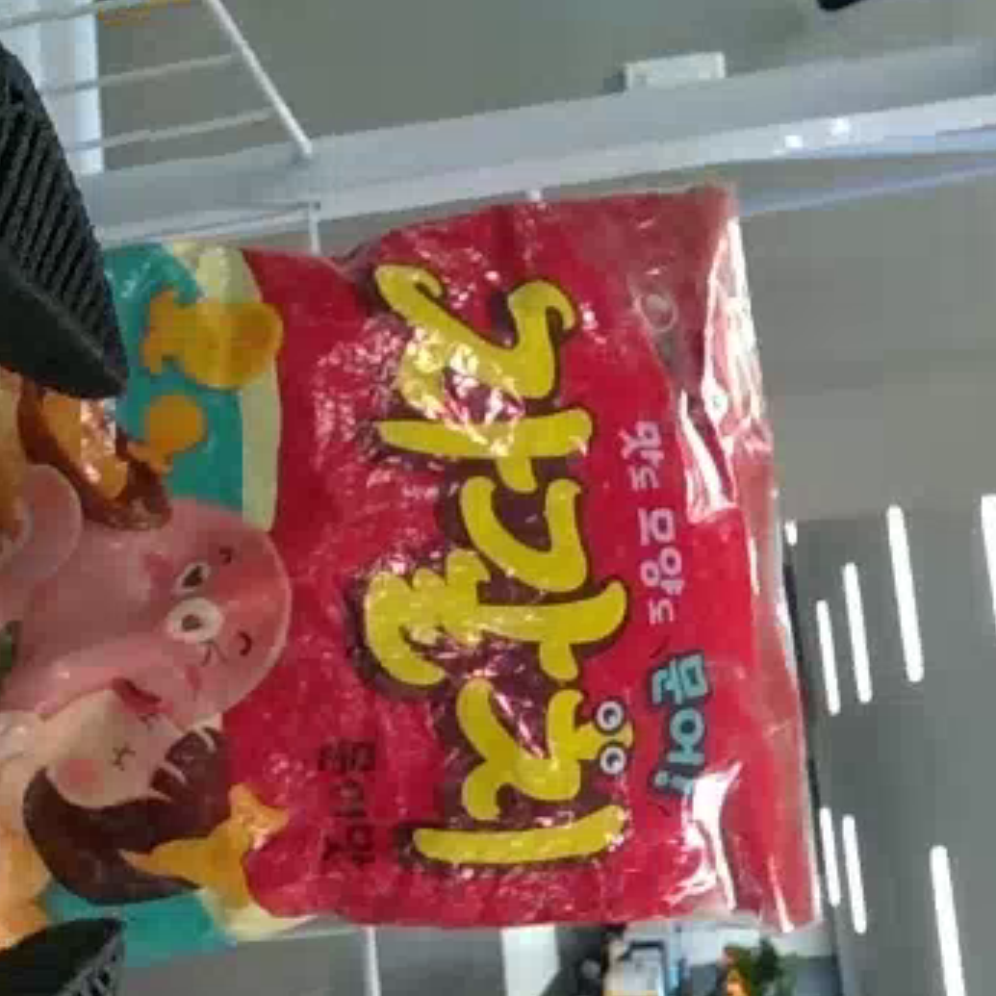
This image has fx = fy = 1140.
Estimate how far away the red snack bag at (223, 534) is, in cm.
22.8
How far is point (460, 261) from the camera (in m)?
0.233
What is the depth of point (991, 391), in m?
1.411
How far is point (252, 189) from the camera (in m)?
0.296
